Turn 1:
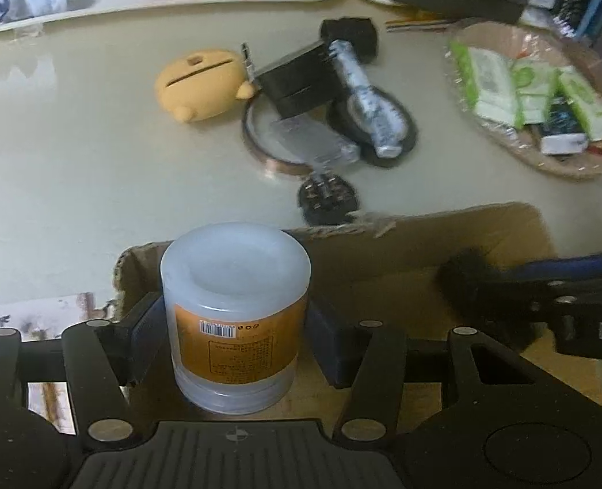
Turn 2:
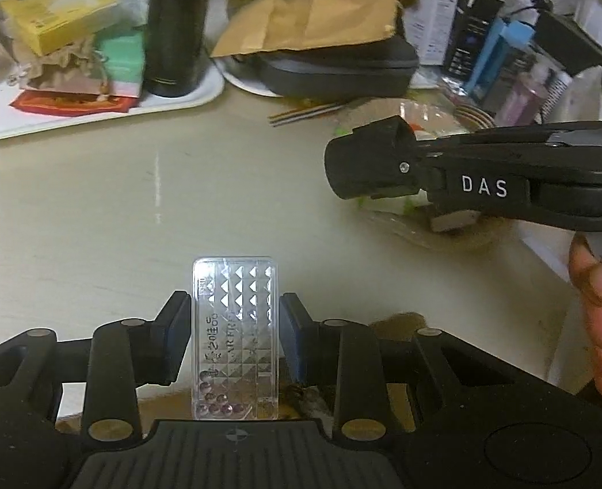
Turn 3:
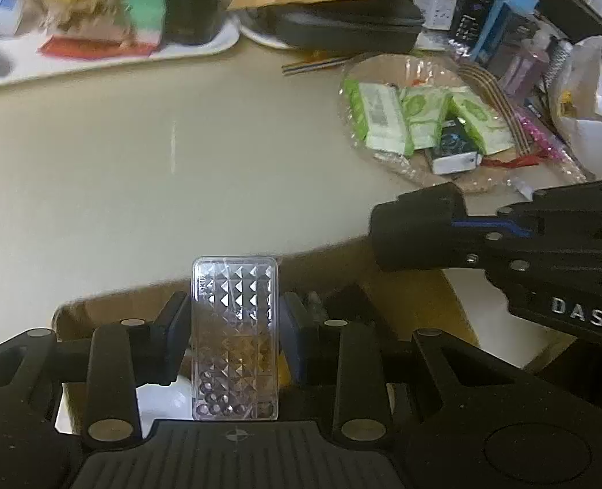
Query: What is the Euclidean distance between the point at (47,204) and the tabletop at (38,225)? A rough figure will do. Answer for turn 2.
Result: From the point at (47,204) to the tabletop at (38,225) it is 2 centimeters.
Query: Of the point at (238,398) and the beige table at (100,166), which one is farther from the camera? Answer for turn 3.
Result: Of the beige table at (100,166) and the point at (238,398), the one with the larger depth is the beige table at (100,166).
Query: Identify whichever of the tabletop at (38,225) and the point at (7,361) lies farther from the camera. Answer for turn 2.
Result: From the camera's viewpoint, the farther of the tabletop at (38,225) and the point at (7,361) is the tabletop at (38,225).
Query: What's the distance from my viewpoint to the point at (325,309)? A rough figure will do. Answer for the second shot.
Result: The estimated depth of the point at (325,309) from the camera is 34 centimeters.
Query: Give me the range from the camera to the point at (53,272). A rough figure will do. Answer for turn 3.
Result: Looking through the camera, the point at (53,272) is about 28 centimeters away.
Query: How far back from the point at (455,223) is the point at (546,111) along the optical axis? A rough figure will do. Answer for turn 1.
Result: With the point at (455,223) set to zero depth, the point at (546,111) sits at 11 centimeters.
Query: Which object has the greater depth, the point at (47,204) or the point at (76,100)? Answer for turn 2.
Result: Comparing the point at (47,204) with the point at (76,100), the object at greater depth is the point at (76,100).
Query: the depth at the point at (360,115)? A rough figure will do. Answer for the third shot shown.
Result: In camera coordinates, the point at (360,115) has a depth of 42 centimeters.
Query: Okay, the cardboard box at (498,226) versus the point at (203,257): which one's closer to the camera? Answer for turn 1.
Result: Of the cardboard box at (498,226) and the point at (203,257), the shallower in depth is the point at (203,257).
